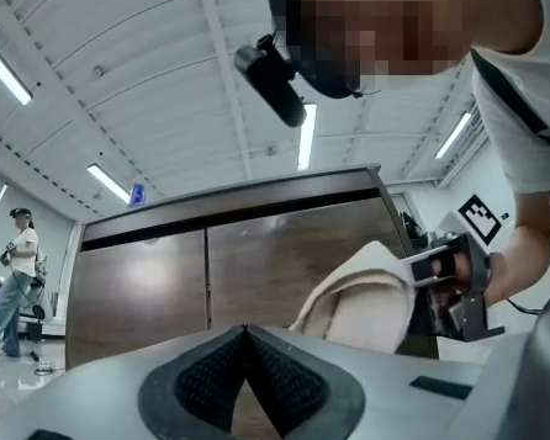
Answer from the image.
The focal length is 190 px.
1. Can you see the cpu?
nope
